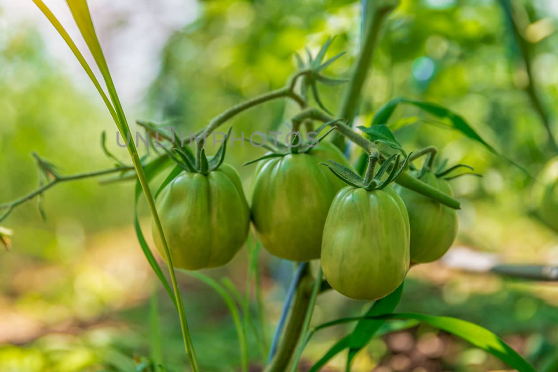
Guess the length of the plant stalk near (x=372, y=149).
around 95 mm
Okay, and how long is the unripe tomato cluster near (x=307, y=220)?
around 160 mm
Which one is more in the foreground, the green leaf near (x=444, y=117) or the plant stalk near (x=372, y=149)?
the plant stalk
Longest visible extent of the green tomato near (x=295, y=202)?
around 65 mm
